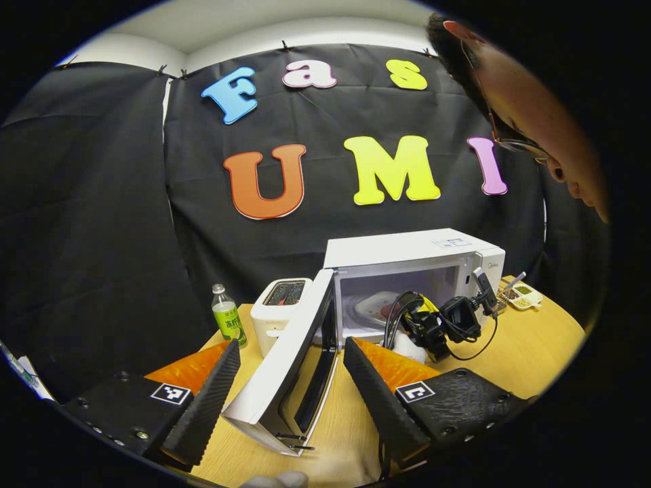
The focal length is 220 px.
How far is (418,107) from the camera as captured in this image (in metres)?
0.651

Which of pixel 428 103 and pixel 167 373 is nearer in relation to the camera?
pixel 167 373

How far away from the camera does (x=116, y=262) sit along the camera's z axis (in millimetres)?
418

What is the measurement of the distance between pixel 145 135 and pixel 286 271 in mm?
791

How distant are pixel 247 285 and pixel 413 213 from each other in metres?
0.659

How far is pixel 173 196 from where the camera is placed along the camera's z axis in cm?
64.5

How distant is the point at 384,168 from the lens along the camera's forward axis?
69.5 cm

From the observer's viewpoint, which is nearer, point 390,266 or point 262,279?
point 390,266

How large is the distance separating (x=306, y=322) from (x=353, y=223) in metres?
0.542

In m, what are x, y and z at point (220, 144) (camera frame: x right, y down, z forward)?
(-0.371, -0.422, 0.646)

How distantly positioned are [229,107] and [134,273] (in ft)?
2.523

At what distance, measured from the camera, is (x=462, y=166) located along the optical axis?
2.222 feet

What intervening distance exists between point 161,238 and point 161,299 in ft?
0.806

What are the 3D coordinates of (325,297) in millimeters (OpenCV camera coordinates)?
(2, 86, 302)

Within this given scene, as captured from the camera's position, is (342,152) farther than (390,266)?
Yes

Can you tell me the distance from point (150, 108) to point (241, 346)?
39.99 inches

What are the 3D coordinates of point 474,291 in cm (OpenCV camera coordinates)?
(31.5, 10.8, 36.5)

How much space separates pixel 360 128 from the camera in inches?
26.45

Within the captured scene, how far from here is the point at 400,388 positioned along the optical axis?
70mm

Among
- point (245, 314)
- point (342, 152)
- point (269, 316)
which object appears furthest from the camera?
point (342, 152)

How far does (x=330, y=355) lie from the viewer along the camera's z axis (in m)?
0.391

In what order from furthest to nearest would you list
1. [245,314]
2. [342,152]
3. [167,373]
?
1. [342,152]
2. [245,314]
3. [167,373]

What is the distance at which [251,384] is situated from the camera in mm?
119
